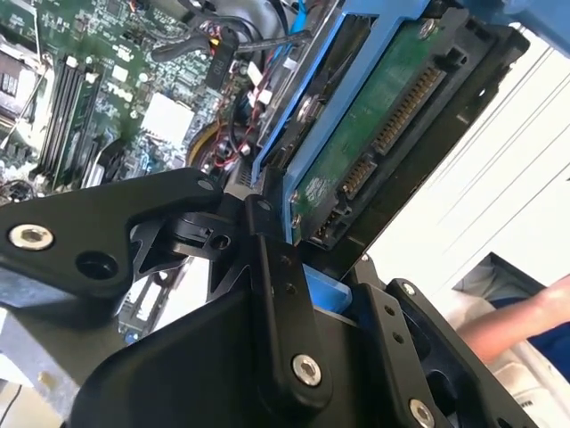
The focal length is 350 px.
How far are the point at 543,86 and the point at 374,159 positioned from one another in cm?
40.7

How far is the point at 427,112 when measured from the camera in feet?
0.277

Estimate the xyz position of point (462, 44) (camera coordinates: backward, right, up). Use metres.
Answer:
(-0.078, 0.040, 0.039)

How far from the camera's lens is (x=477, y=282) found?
0.925 meters

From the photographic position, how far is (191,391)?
0.188ft

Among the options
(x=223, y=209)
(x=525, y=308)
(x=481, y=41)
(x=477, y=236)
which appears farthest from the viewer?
(x=525, y=308)

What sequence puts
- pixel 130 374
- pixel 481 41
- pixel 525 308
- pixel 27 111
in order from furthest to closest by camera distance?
pixel 525 308 → pixel 27 111 → pixel 481 41 → pixel 130 374

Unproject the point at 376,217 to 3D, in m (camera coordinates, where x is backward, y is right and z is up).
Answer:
(-0.100, 0.026, 0.000)

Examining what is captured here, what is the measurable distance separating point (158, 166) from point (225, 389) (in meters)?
0.381

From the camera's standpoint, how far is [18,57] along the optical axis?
0.342 metres

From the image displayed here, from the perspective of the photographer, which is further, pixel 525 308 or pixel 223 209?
pixel 525 308

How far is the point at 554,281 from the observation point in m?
0.674

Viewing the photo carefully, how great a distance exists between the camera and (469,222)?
47.5cm

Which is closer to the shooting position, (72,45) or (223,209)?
(223,209)

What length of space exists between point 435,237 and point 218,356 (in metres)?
0.476

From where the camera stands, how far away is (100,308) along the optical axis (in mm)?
62

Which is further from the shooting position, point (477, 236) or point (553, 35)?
point (477, 236)

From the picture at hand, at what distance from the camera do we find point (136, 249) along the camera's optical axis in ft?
0.317

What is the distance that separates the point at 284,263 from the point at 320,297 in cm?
2.3

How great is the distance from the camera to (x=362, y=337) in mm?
90

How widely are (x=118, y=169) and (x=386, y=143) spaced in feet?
1.271

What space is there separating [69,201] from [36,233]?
12 mm

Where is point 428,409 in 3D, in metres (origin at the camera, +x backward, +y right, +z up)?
(-0.069, 0.028, -0.038)
